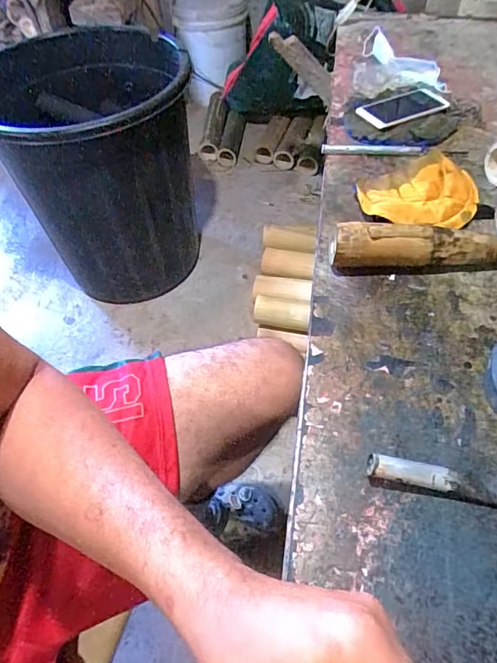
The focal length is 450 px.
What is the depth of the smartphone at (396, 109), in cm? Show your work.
Opposite edges: (363, 120), (442, 96)
Real span across the view ≈ 13.5 cm
Span in pixels = √((442 − 363)² + (120 − 96)²) = 83 px
Distance = focal length × real span / span in pixels = 450 × 13.5 / 83 = 73.2 cm
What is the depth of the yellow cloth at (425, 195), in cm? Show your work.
Opposite edges: (355, 185), (479, 197)
Real span across the view ≈ 16.2 cm
Span in pixels = √((479 − 355)² + (197 − 185)²) = 125 px
Distance = focal length × real span / span in pixels = 450 × 16.2 / 125 = 58.3 cm
